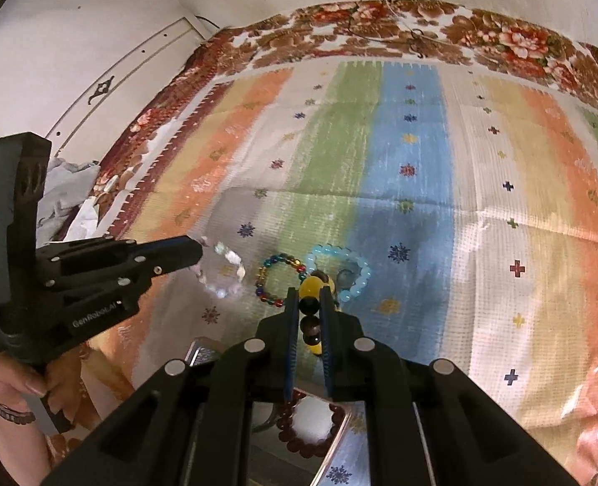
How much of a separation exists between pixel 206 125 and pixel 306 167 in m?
0.316

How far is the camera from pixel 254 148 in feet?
1.347

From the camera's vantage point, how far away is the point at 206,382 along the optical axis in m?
0.070

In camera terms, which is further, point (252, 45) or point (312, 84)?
point (252, 45)

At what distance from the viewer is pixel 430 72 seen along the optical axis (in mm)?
402

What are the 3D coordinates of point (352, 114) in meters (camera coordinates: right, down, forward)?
(0.088, -0.215, 0.385)

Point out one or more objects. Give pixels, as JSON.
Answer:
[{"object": "multicoloured bead bracelet", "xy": [268, 272]}, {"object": "dark red bead bracelet", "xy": [287, 421]}]

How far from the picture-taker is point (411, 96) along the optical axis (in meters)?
0.375

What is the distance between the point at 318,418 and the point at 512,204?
324 millimetres

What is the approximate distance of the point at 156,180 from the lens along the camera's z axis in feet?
1.533

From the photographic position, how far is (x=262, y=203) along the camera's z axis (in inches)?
13.49

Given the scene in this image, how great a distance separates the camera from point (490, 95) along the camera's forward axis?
1.076ft

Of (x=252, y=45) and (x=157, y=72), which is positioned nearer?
(x=252, y=45)

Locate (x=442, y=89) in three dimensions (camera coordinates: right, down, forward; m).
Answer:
(0.272, -0.292, 0.366)

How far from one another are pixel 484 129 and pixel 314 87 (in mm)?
342

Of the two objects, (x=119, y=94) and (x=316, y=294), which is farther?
(x=119, y=94)

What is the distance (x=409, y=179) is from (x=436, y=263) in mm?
117

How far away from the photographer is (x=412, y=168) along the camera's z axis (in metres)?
0.300
